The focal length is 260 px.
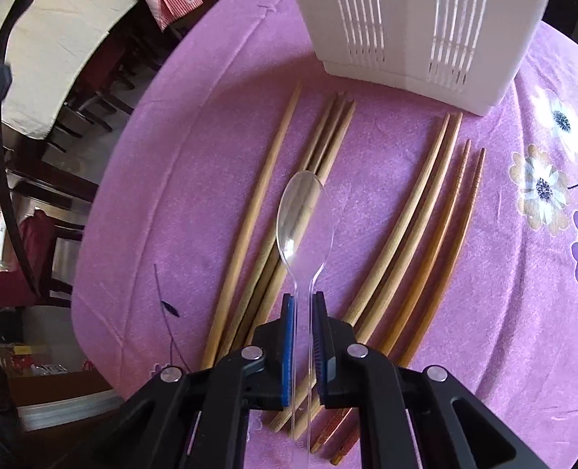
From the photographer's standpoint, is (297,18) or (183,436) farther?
(297,18)

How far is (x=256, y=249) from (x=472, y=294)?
0.14 metres

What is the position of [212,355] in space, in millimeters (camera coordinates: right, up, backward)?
(-52, -81, -156)

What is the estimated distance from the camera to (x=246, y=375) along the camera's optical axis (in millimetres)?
72

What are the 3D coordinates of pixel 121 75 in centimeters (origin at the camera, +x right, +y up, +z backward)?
(-144.5, 136.0, -153.8)

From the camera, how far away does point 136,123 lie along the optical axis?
246mm

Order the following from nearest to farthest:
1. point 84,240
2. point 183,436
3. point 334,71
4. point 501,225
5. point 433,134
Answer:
point 183,436 → point 501,225 → point 433,134 → point 334,71 → point 84,240

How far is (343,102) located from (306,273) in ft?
0.40

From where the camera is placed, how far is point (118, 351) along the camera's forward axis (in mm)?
190

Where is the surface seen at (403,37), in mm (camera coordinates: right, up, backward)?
(64, 113, -104)

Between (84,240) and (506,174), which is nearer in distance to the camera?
(506,174)

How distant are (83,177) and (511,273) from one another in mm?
2379

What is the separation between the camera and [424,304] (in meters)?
0.12

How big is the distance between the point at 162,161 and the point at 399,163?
0.20 meters

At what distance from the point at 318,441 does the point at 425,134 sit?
21.0 centimetres

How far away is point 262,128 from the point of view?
0.18 m

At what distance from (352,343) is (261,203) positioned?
109mm

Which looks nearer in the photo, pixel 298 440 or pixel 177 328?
pixel 298 440

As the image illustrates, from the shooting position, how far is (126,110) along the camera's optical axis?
1293mm

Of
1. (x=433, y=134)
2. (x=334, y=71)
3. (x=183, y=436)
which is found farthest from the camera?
(x=334, y=71)

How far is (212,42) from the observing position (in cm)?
23.8

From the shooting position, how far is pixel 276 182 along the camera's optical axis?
169mm

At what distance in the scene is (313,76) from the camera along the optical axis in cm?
17.9
